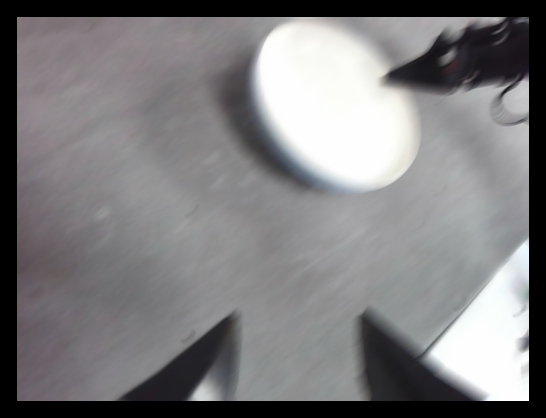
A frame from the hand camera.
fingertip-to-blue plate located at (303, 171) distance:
0.32 metres
